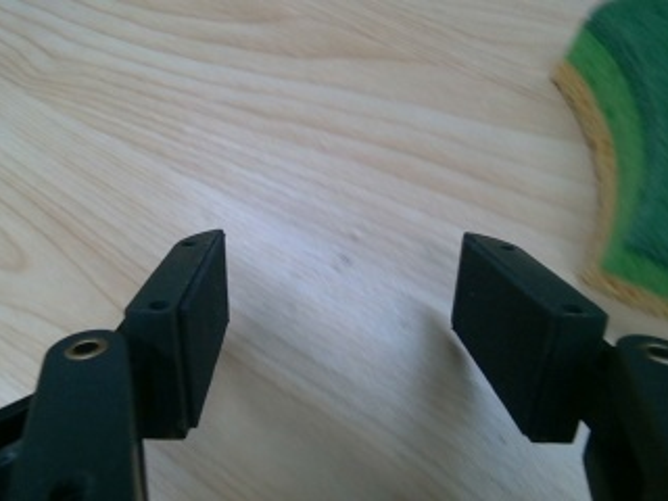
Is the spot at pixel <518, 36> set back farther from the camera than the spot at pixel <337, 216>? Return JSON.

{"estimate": true}

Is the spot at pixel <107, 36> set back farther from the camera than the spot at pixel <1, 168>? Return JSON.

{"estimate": true}

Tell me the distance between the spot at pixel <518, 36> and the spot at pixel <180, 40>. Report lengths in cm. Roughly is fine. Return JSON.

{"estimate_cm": 13}

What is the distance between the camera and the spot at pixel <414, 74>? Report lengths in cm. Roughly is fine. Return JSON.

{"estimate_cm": 16}

